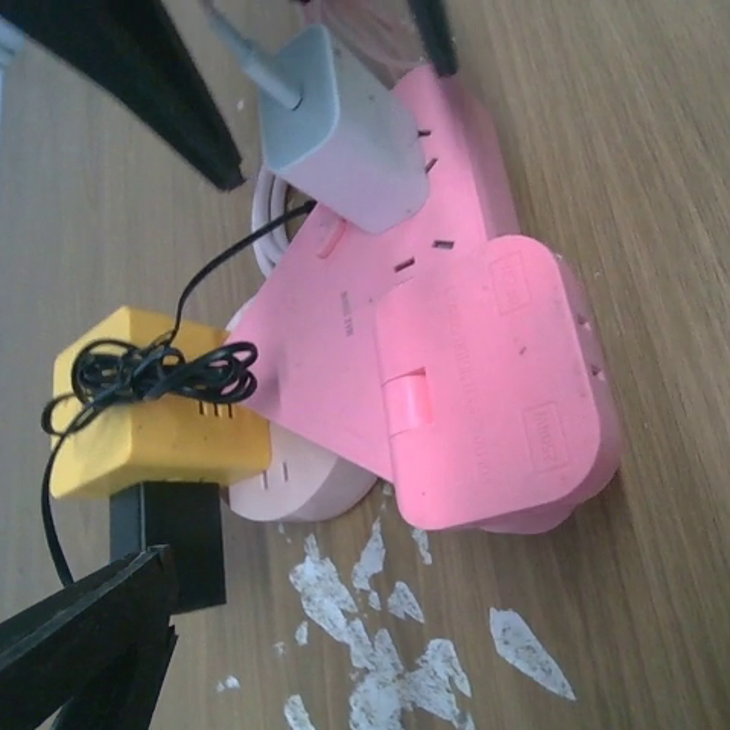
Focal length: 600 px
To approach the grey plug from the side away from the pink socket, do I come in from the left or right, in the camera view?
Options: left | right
left
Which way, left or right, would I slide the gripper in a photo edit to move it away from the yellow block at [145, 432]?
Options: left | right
right
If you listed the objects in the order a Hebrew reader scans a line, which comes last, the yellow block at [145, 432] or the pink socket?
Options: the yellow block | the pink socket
the yellow block
